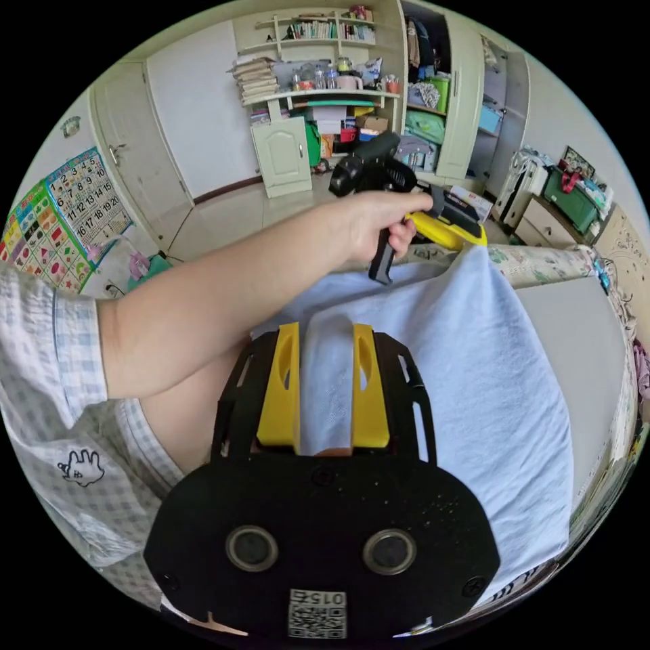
> Where along the depth axis is the spot at pixel (250,179), counting from the camera?
About 1.81 m.
